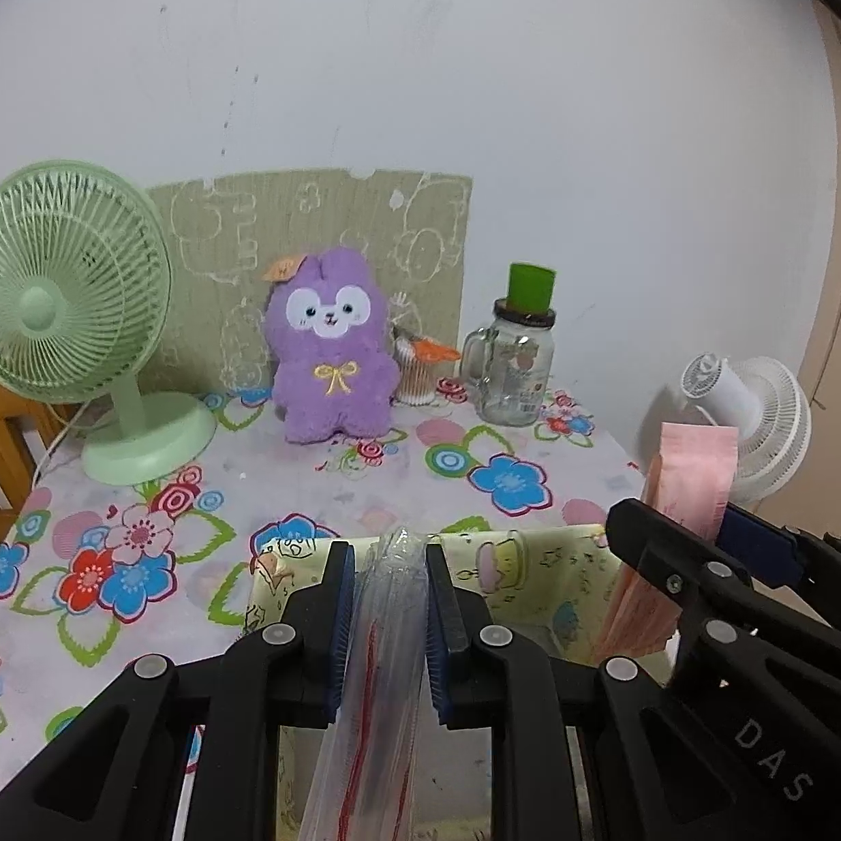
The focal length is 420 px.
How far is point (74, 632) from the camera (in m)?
0.23
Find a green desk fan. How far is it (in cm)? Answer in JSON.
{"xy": [64, 272], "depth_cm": 21.8}
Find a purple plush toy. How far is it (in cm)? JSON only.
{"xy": [326, 325], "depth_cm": 41.3}
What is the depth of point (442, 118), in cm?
38.1
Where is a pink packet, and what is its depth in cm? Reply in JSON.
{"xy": [689, 479], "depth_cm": 10.1}
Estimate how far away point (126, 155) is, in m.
0.33
